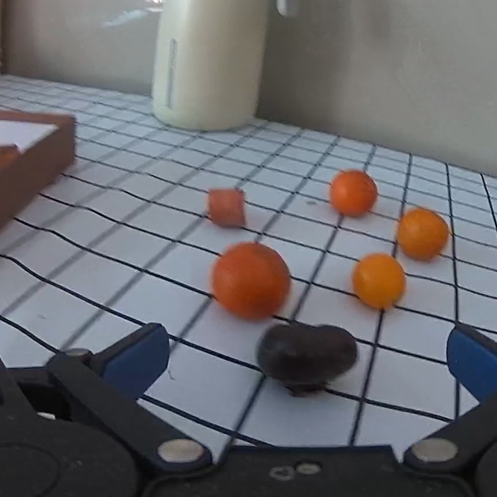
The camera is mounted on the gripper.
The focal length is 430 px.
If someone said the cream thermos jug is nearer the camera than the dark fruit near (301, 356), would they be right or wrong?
wrong

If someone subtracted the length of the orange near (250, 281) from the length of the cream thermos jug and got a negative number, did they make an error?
yes

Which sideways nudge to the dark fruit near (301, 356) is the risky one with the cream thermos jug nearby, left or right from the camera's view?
left

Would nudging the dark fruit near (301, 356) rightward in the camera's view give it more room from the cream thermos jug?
yes

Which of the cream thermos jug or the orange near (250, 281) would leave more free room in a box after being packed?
the orange

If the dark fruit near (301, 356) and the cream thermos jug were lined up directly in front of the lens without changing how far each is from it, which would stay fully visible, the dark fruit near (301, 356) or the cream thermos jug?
the dark fruit

